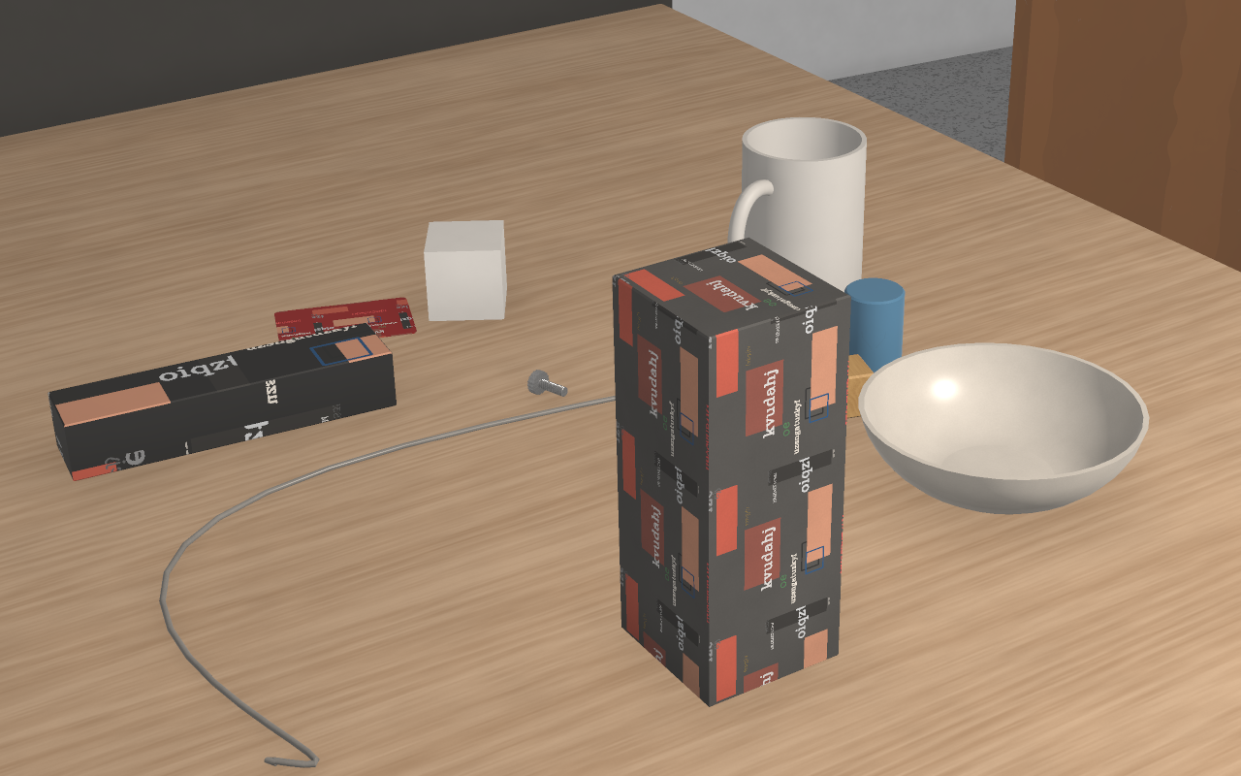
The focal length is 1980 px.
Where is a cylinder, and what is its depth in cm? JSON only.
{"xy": [876, 320], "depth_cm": 116.4}
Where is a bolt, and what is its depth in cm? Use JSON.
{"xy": [543, 384], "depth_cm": 117.0}
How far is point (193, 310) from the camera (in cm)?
129.0
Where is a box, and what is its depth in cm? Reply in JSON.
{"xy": [730, 464], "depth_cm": 85.1}
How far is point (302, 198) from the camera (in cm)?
145.5
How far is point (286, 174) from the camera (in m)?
1.498
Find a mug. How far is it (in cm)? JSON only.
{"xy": [805, 195], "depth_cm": 122.4}
